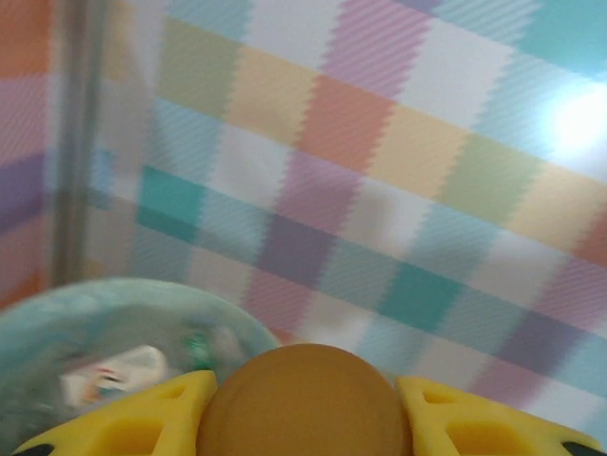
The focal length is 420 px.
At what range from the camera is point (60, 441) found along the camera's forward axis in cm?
6.3

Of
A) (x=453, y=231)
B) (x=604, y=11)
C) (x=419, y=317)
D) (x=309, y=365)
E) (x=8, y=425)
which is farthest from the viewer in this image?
(x=419, y=317)

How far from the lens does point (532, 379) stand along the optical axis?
580mm

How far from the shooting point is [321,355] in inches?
3.40

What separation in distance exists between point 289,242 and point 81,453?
48.9 cm

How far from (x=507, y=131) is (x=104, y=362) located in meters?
0.459

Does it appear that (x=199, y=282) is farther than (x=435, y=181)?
Yes

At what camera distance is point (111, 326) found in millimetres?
409

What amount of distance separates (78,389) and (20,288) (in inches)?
10.99

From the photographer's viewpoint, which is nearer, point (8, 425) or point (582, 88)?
point (8, 425)

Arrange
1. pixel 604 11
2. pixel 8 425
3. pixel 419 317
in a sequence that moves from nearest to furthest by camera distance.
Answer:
pixel 8 425
pixel 604 11
pixel 419 317

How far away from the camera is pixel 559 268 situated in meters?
0.507

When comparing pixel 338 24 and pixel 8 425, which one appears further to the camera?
pixel 338 24

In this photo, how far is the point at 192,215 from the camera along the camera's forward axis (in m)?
0.553

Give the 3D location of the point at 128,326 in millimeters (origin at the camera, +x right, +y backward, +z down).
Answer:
(-175, -417, 98)

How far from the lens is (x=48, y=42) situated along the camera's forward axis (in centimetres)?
43.1

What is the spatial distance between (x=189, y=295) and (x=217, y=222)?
150mm

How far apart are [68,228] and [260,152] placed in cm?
28.4

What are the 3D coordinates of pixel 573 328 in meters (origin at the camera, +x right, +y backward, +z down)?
(0.350, -0.538, 0.130)

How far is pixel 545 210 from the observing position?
480mm

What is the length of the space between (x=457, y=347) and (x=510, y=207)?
0.213 m

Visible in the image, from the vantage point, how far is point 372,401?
0.077m

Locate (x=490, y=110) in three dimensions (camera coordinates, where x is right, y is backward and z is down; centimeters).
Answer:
(19.7, -44.6, -12.4)
